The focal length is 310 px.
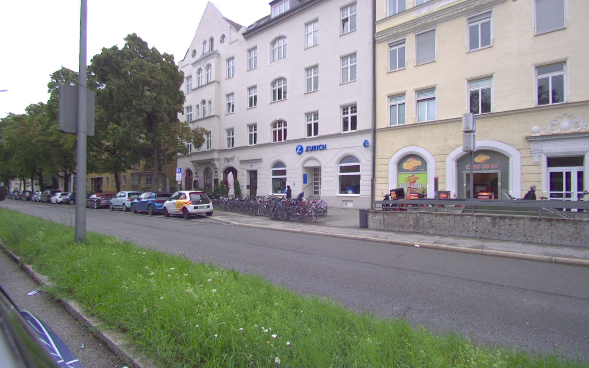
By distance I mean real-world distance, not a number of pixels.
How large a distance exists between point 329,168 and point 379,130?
4542 millimetres

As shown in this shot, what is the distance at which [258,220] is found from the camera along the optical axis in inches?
613

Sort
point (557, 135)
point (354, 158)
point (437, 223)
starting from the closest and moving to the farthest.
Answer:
1. point (437, 223)
2. point (557, 135)
3. point (354, 158)

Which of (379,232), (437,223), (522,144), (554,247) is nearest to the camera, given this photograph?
(554,247)

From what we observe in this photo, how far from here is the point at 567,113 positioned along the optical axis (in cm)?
1416

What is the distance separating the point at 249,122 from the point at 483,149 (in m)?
19.2

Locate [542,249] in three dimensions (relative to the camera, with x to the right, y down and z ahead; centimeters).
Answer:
(621, 160, 753)

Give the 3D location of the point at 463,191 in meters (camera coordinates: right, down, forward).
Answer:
(9.80, 0.47, 17.26)

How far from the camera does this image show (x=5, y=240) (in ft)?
26.4

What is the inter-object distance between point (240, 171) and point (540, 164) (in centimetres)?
2242

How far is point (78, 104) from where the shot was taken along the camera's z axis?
6.53m

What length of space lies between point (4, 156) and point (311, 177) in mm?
53713

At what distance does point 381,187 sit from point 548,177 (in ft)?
27.4

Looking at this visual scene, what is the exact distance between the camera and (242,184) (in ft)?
96.0

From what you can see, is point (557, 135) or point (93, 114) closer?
point (93, 114)

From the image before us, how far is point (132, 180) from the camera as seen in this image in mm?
45724

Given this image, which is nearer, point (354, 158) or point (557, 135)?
point (557, 135)

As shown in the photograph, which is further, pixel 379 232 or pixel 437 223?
pixel 379 232

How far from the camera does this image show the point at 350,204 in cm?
2161

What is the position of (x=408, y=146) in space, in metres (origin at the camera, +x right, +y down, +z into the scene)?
(7.32, -2.22, 18.90)

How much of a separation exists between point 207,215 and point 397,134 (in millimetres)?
12728

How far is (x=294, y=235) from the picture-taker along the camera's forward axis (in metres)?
11.1

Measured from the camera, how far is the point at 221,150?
31.5m
